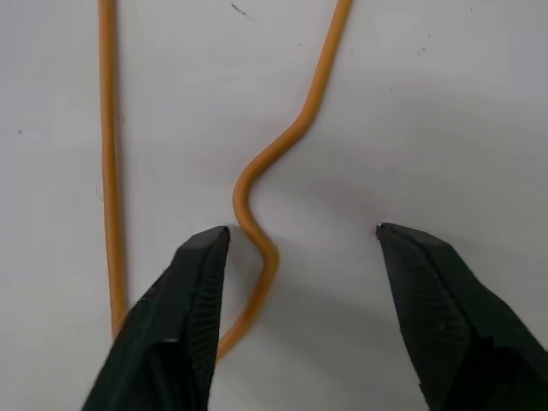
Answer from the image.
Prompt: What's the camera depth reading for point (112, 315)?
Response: 110 mm

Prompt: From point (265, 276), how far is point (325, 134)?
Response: 48 mm

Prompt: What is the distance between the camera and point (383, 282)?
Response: 102 mm

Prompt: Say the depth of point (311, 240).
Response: 104 mm

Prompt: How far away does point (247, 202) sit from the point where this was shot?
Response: 106 mm

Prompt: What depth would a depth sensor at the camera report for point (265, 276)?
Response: 104 mm

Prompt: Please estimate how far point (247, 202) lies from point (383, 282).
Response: 48 mm

